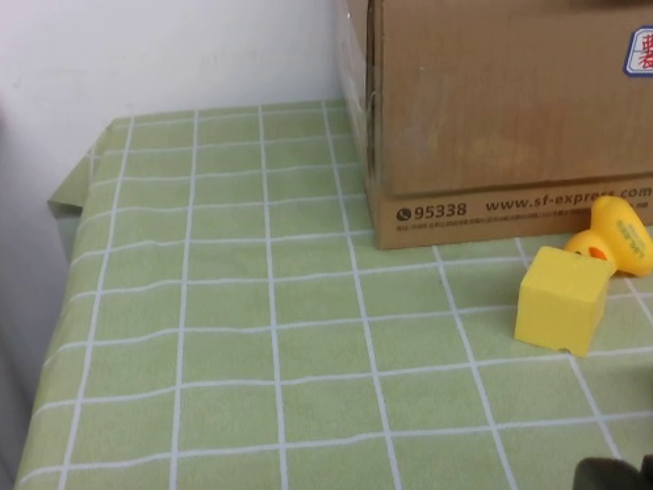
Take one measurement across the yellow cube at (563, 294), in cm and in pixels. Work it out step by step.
True size: about 4.7 cm
Edge pixels: (550, 349), (573, 254)
Size in the image = sqrt((573 - 550)^2 + (349 - 254)^2) = 98 px
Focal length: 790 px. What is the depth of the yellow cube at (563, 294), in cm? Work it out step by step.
Distance = focal length * true size / size in the image = 790 * 4.7 / 98 = 37.9 cm
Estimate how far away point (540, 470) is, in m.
0.339
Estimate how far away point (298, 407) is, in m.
0.370
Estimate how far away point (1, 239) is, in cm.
67.2
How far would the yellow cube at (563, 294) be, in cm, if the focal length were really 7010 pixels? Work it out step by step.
Distance = focal length * true size / size in the image = 7010 * 4.7 / 98 = 336.2 cm
